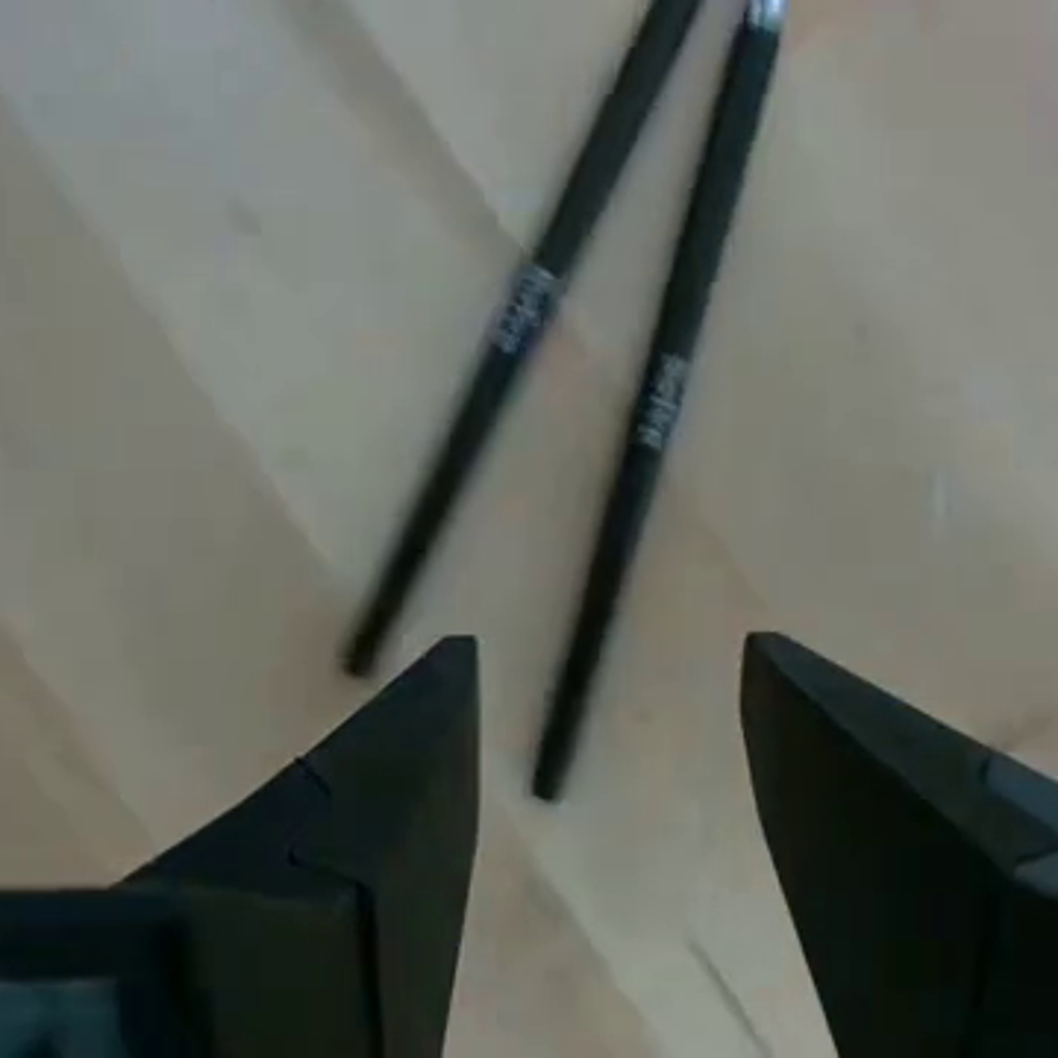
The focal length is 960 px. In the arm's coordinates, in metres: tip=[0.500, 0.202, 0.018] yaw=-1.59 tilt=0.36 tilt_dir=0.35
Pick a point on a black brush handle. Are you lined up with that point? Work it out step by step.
Black brush handle: at (624, 524)
Going straight down, the gripper lands at: (636, 659)
Gap right in the picture ~ -0.001 m
Gap up in the picture ~ 0.018 m
Picture right, in the arm's axes = (cos(yaw), sin(yaw)) = (cos(-1.59), sin(-1.59)) = (-0.019, -1.000)
Picture up, in the arm's axes = (-sin(yaw), cos(yaw)) = (1.000, -0.019)
Move = gap right * picture right + gap up * picture up = -0.001 * (-0.019, -1.000) + 0.018 * (1.000, -0.019) = (0.018, 0.001) m
Goal = tip + move = (0.500, 0.202) + (0.018, 0.001) = (0.518, 0.203) m
Length of the move = sqrt(0.018**2 + 0.001**2) = 0.018 m
Lined up (within 0.02 m)? 0.018 < 0.02, so yes
